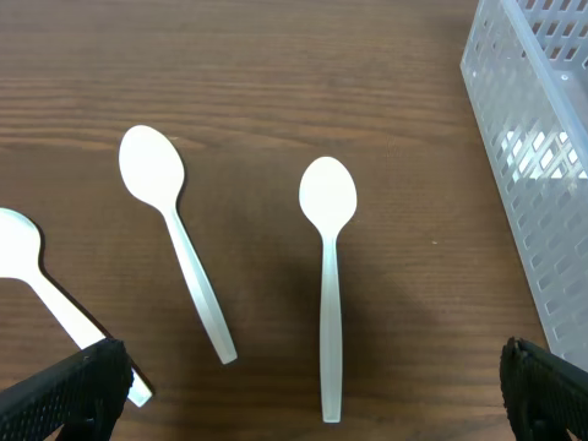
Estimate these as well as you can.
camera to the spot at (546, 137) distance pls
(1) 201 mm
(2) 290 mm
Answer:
1
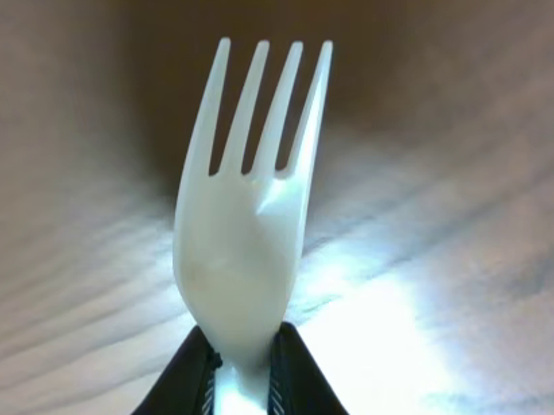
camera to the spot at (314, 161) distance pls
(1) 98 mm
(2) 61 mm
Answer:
1
